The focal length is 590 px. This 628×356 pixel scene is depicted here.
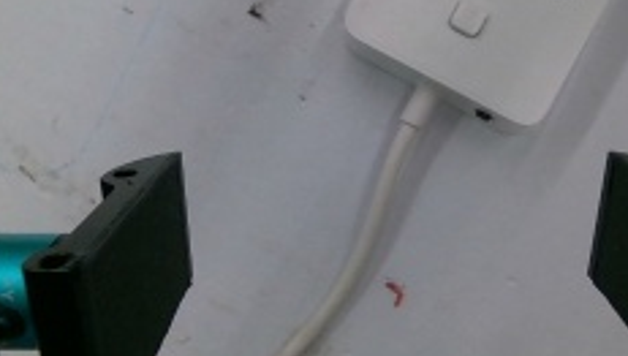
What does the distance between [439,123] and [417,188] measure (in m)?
0.029

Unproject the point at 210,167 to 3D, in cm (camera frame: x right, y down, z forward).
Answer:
(-4.5, -0.5, 26.0)

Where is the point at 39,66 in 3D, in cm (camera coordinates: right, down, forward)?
(-12.3, -5.0, 27.0)

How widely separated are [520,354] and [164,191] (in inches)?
7.57

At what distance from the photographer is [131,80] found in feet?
0.868

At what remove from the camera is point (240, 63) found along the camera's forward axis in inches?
10.21

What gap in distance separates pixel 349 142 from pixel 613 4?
0.125 metres

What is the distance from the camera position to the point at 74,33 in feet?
0.880

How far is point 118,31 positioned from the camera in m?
0.266

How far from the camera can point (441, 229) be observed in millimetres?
248

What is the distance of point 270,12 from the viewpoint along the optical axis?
0.848ft

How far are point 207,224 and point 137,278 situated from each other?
0.170 metres

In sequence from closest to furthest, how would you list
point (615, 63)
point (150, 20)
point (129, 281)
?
point (129, 281) → point (615, 63) → point (150, 20)

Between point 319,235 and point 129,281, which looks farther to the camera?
point 319,235

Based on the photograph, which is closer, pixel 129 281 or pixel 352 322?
pixel 129 281

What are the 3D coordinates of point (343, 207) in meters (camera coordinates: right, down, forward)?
(0.013, 0.013, 0.253)

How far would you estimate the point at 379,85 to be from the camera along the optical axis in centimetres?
25.3

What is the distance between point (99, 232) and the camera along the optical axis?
0.081m

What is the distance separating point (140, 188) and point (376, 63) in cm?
16.8

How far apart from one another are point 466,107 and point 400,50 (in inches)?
1.42

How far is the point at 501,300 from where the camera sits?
0.803 feet

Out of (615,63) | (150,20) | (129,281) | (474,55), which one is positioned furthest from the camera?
(150,20)

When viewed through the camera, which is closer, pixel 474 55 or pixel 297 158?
pixel 474 55
